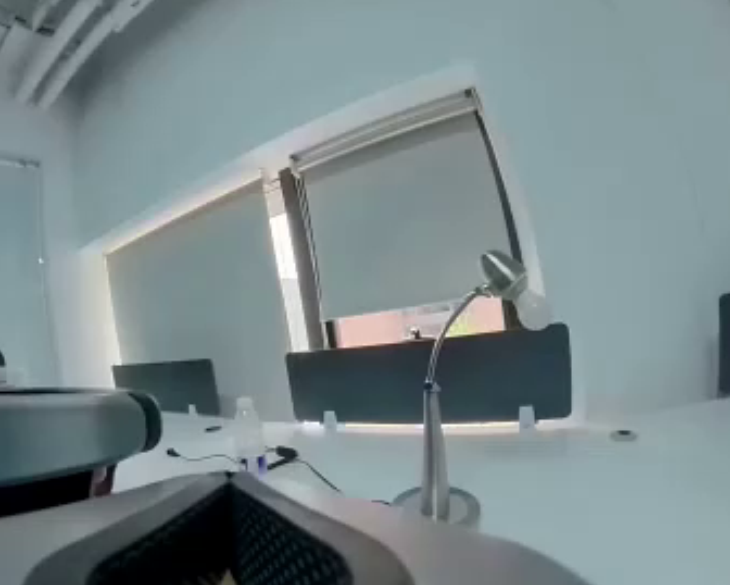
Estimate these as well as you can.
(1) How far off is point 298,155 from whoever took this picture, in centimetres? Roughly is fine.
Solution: It's 129 centimetres away.
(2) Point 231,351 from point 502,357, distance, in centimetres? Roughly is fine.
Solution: Just about 109 centimetres.
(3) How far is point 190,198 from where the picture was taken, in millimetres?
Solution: Estimated at 1367 millimetres.
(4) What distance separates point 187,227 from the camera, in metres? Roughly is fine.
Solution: 1.46 metres from the camera.
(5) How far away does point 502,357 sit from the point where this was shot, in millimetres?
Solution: 874 millimetres, roughly.
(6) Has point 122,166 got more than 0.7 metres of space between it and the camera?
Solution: Yes.
